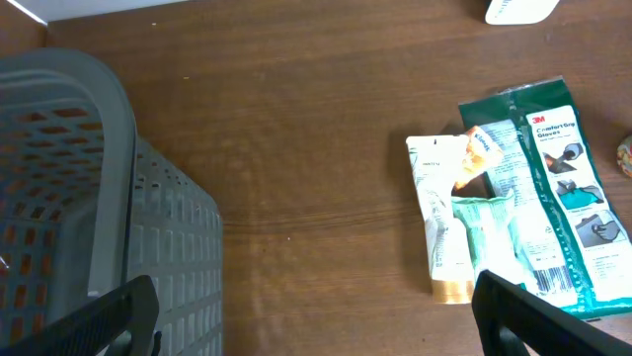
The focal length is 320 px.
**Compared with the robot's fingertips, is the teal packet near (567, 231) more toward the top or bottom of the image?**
Top.

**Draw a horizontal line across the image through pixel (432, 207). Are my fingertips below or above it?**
Below.

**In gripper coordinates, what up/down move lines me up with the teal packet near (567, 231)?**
Down 0.158 m.

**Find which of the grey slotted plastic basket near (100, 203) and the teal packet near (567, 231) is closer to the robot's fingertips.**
The grey slotted plastic basket.

